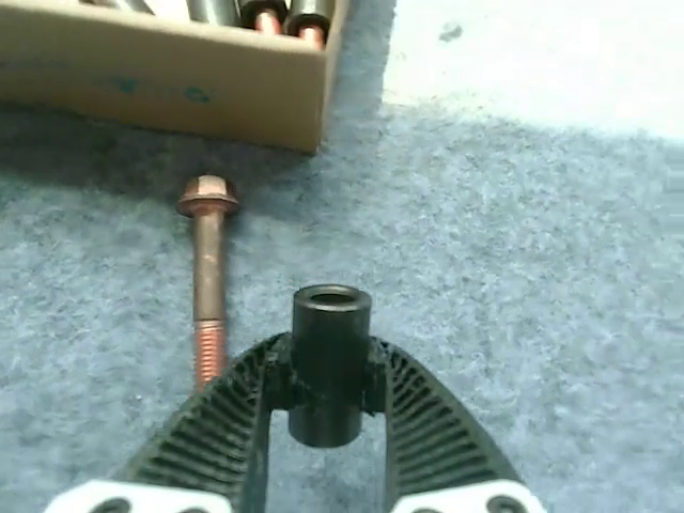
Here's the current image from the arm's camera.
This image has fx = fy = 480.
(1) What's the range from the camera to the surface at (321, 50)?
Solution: That's 12.9 cm.
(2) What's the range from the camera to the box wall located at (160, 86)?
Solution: That's 14.9 cm.
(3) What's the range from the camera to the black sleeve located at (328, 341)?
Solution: That's 10.6 cm.
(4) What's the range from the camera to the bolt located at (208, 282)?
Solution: That's 14.9 cm.
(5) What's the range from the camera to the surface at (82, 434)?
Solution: That's 14.2 cm.
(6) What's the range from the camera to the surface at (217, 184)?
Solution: That's 15.4 cm.
